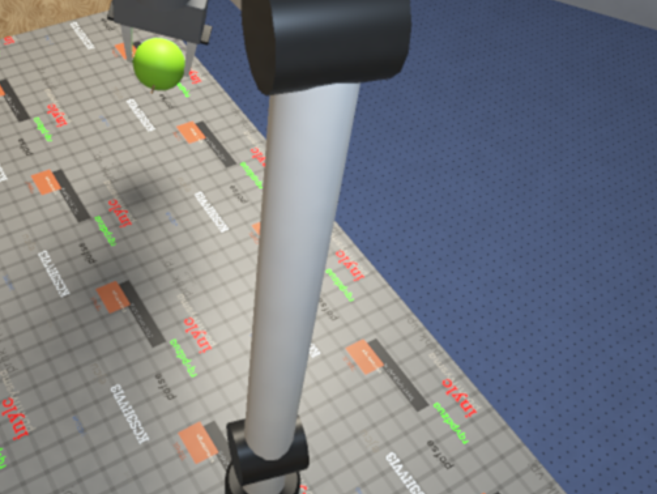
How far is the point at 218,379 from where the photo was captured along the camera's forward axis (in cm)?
81.8

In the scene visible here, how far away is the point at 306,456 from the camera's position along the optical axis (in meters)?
0.649

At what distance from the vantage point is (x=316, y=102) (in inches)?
13.68

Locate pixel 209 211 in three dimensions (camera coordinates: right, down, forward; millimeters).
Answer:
(-151, -46, 972)

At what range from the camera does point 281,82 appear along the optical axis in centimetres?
32.4

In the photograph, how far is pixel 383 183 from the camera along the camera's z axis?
2282 millimetres

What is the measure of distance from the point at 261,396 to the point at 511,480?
0.348m

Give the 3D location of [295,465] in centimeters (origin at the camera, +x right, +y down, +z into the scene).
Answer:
(-2.8, 18.6, 65.1)

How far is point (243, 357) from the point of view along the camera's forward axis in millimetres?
839

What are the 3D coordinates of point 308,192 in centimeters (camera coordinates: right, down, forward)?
(-1.0, -2.8, 39.3)

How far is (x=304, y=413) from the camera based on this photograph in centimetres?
80.4

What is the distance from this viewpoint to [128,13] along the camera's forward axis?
0.771 meters

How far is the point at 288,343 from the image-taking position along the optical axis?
19.72 inches
